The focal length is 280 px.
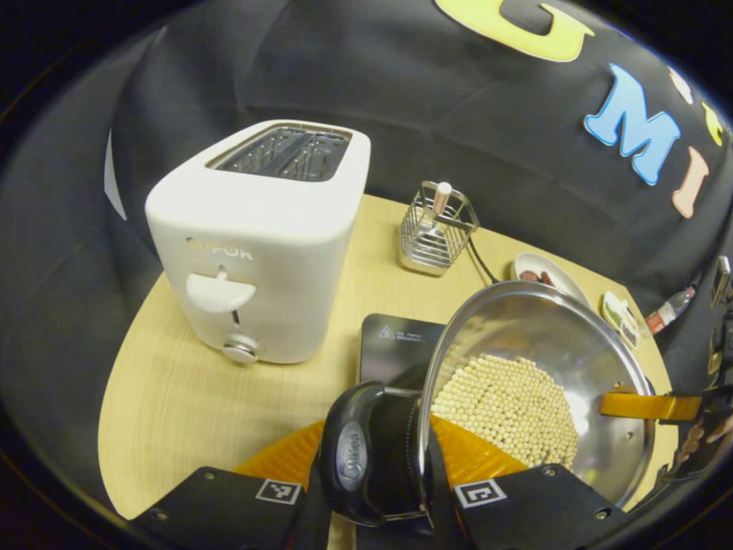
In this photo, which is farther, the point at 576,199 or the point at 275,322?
the point at 576,199

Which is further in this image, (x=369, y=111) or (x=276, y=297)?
(x=369, y=111)

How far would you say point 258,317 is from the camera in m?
0.164

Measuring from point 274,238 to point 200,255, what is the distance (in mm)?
48

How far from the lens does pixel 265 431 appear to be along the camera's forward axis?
17.7cm

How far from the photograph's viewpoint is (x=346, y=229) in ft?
0.462

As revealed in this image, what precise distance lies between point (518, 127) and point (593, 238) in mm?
406

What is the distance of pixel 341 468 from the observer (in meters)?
0.075

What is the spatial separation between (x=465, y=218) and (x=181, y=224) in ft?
1.195

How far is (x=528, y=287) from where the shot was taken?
0.208 m

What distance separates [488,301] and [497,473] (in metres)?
0.142

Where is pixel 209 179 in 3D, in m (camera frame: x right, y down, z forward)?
(-0.093, -0.065, 0.132)

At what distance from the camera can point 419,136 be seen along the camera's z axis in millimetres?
416

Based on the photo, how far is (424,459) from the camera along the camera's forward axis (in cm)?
8.7

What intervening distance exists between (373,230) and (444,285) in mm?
144

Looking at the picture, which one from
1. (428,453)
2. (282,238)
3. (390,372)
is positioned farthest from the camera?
(390,372)

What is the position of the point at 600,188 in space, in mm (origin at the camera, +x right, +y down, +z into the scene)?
(537, -244, 424)

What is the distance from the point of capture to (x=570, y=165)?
40.8 cm

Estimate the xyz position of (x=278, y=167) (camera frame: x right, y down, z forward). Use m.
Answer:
(-0.063, -0.087, 0.173)

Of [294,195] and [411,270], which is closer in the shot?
[294,195]

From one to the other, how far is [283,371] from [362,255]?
205mm

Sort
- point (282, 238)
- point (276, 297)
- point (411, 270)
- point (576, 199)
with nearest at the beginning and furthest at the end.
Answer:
point (282, 238) → point (276, 297) → point (411, 270) → point (576, 199)

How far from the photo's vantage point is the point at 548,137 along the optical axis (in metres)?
0.377
